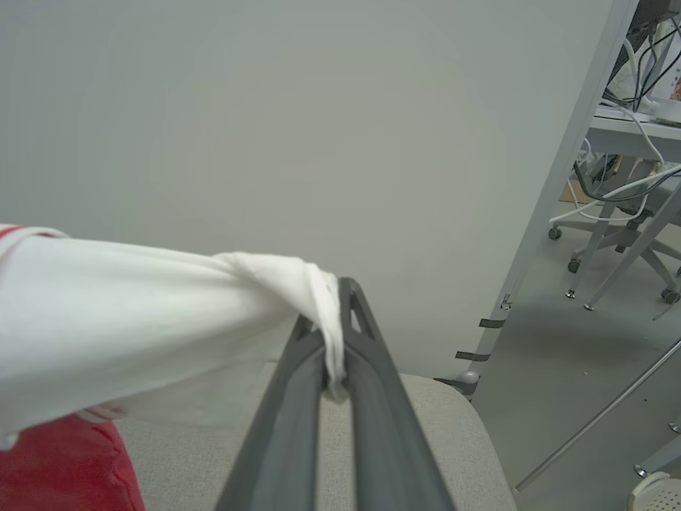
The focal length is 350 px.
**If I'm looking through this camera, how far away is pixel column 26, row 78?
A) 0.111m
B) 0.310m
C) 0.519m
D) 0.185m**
C

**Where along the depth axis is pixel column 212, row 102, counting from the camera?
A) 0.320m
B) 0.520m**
B

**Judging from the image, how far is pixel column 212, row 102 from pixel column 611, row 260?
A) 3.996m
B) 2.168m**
B

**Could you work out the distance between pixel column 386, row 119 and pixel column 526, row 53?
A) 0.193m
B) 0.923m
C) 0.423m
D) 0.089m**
A

